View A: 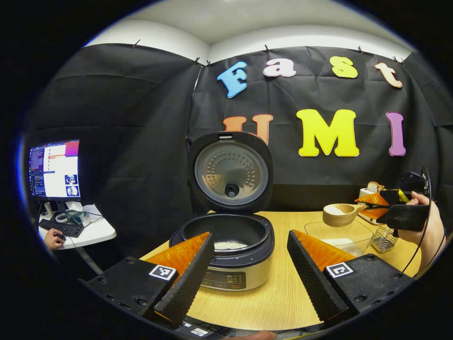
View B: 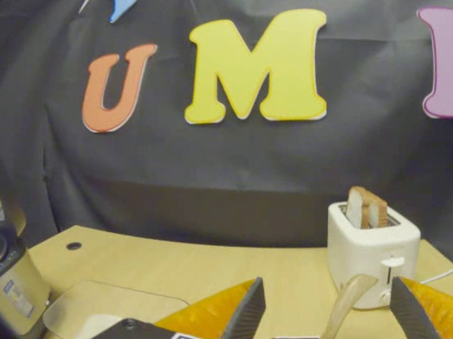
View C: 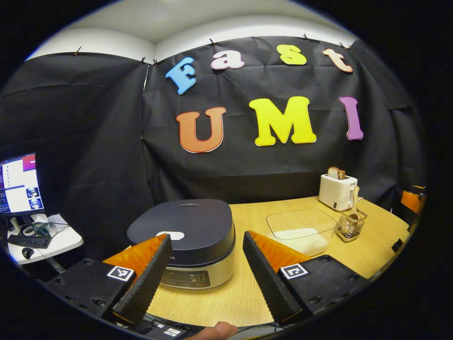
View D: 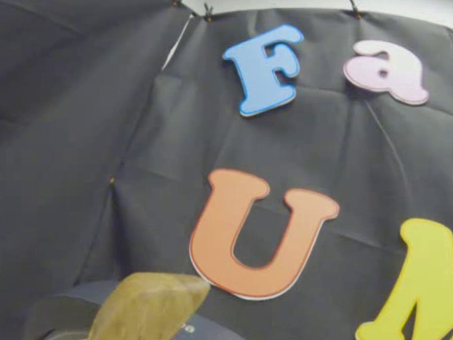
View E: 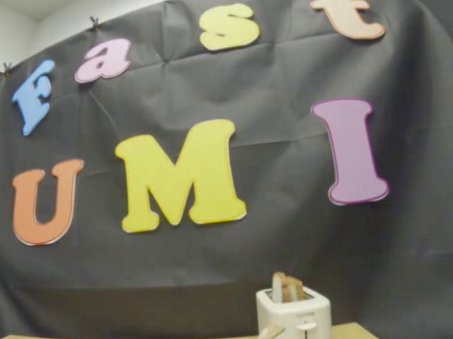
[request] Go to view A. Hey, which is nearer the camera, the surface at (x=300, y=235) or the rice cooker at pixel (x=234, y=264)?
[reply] the surface at (x=300, y=235)
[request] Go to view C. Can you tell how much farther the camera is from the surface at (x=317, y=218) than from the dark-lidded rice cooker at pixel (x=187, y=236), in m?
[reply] 0.301 meters
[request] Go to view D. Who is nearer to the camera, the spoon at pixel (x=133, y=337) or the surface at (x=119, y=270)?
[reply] the spoon at pixel (x=133, y=337)
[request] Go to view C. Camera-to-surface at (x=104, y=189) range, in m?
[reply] 0.679 meters
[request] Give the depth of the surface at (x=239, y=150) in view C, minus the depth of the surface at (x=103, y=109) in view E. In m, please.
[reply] -0.204 meters
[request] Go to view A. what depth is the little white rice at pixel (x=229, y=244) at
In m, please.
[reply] 0.337 meters
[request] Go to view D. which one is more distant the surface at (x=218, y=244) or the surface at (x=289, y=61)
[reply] the surface at (x=289, y=61)
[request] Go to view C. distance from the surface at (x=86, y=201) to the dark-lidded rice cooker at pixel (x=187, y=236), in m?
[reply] 0.841 meters
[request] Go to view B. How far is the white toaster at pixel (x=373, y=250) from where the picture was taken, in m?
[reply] 0.313 meters
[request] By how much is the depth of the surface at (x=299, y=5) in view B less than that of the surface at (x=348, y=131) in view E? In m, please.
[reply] 0.243 meters
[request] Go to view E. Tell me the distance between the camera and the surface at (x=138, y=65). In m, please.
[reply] 1.043 meters
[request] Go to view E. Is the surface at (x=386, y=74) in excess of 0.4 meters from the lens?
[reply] yes
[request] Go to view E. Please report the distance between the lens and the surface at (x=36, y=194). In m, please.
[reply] 0.949 meters
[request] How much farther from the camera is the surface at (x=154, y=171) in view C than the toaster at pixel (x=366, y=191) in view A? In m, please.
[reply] 0.437 meters
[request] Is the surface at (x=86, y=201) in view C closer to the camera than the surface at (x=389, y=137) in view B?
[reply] no
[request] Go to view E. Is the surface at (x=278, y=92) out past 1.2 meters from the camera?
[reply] no
